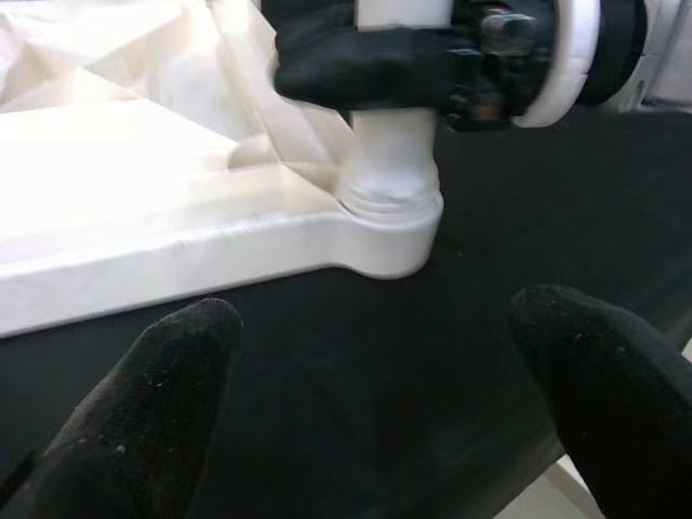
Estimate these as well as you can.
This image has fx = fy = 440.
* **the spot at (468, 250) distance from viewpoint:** 25.2 cm
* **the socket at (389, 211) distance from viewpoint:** 19.8 cm
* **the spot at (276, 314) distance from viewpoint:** 21.1 cm
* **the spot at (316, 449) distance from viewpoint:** 16.8 cm
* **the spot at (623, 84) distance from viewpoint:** 15.4 cm
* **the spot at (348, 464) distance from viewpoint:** 16.6 cm
